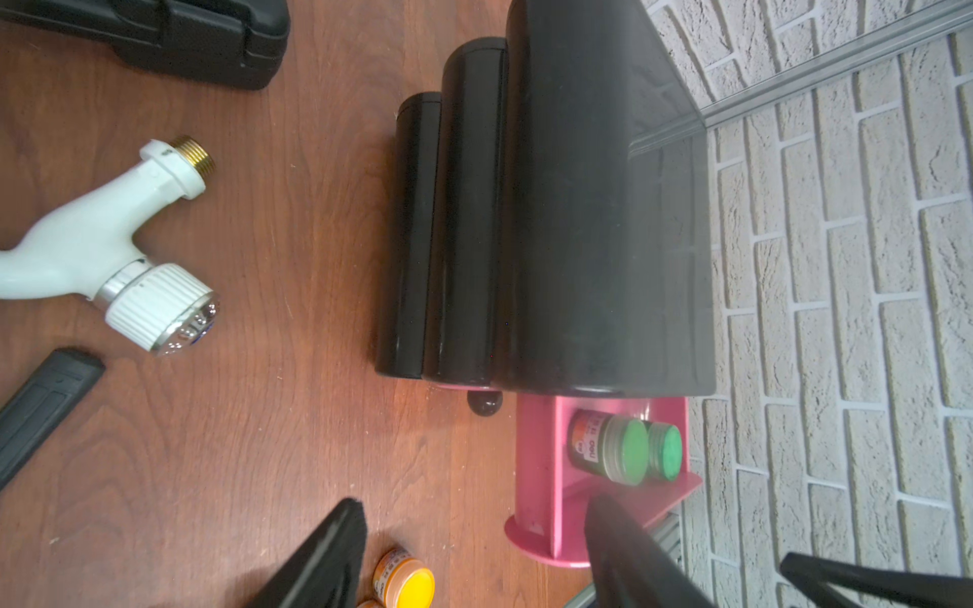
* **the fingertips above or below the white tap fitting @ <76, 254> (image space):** below
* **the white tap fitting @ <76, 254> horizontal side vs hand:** left
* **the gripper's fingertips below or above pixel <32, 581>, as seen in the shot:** above
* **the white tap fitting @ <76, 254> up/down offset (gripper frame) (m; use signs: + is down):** -0.043
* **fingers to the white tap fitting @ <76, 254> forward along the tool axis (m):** 0.078
